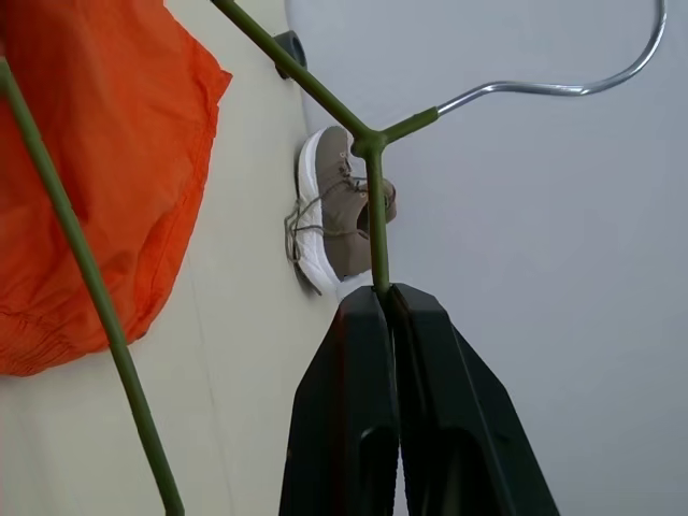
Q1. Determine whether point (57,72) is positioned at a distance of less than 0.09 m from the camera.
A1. Nope.

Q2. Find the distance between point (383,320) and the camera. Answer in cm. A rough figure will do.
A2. Close to 7 cm.

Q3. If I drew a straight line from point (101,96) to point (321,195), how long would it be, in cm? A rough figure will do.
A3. 41 cm

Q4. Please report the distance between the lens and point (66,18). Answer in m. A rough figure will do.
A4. The camera is 0.19 m from point (66,18).

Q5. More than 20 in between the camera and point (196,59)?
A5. Nope.

